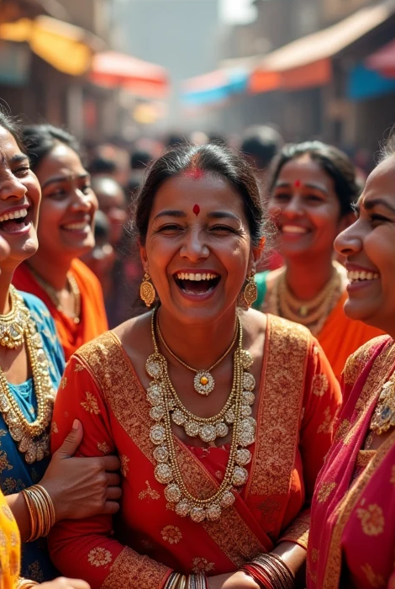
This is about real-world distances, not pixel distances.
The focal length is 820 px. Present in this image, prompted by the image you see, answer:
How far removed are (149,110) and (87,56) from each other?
24.8 meters

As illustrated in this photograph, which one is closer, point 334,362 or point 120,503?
point 120,503

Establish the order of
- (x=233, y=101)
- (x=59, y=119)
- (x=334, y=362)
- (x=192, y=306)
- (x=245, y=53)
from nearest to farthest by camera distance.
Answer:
(x=192, y=306), (x=334, y=362), (x=59, y=119), (x=233, y=101), (x=245, y=53)

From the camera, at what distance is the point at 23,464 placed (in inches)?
89.6

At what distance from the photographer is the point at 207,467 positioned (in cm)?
216

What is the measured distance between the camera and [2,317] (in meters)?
2.44

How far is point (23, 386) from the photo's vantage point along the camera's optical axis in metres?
2.39

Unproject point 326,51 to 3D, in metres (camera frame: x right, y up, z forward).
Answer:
(2.32, 4.37, 14.80)

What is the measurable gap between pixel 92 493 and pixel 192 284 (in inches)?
24.2

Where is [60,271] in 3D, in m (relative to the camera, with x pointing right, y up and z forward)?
(-0.58, 0.10, 3.44)

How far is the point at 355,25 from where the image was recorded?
16.7 m

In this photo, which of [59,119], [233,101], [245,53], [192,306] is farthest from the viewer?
[245,53]

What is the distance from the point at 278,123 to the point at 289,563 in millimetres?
30054

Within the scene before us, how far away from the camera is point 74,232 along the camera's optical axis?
343cm

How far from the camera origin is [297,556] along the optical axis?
84.8 inches

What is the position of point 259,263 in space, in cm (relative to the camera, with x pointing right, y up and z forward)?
(21, 10, 273)

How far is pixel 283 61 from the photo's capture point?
17.2 m

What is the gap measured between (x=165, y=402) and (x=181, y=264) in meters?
0.38

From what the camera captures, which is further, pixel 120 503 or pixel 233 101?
pixel 233 101

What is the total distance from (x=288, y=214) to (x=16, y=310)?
136 cm

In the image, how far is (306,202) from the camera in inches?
136

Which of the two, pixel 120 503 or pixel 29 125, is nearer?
pixel 120 503

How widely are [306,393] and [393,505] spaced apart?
70cm
